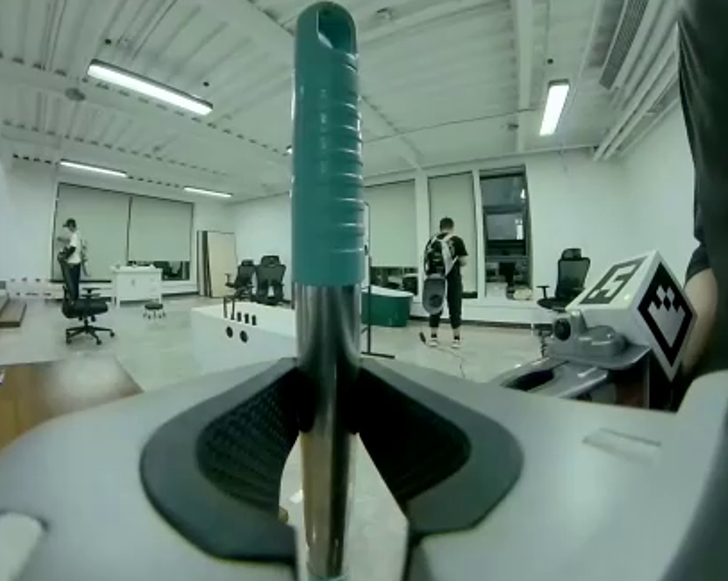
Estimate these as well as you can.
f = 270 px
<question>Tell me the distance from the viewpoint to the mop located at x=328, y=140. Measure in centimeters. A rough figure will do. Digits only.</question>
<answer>7</answer>
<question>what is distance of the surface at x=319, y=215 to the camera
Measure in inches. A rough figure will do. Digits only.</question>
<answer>3</answer>
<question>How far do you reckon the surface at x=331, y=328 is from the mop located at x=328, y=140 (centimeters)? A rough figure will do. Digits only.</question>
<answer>6</answer>
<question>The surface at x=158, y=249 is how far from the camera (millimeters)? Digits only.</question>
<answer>4512</answer>
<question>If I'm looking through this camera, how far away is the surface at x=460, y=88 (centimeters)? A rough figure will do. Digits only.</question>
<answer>225</answer>
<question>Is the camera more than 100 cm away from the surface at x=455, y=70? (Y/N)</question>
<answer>Y</answer>
